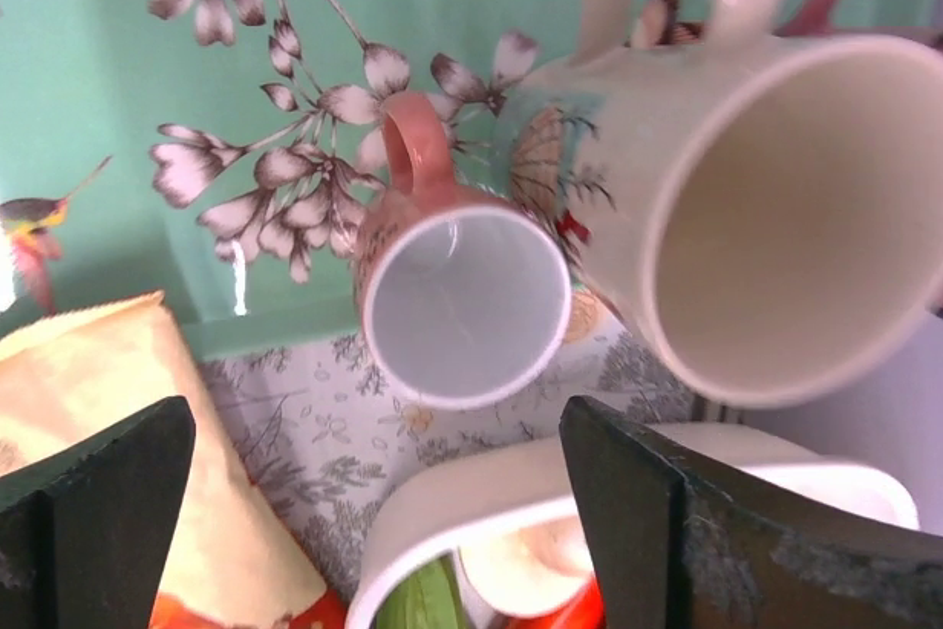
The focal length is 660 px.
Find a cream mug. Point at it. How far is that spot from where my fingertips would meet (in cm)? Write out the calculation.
Where the fingertips would meet: pixel (376, 409), depth ≈ 14.9 cm
Cream mug: pixel (796, 198), depth ≈ 19.3 cm
Ahead = object depth - fingertip depth = 19.3 - 14.9 = 4.4 cm
Right of the fingertips ≈ 12.3 cm
Down from the fingertips ≈ -5.6 cm
Straight-line distance = √(ahead² + right² + down²) = √(4.4² + 12.3² + (-5.6)²) = 14.2 cm
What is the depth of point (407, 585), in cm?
32.4
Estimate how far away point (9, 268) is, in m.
0.266
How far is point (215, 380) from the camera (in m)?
0.306
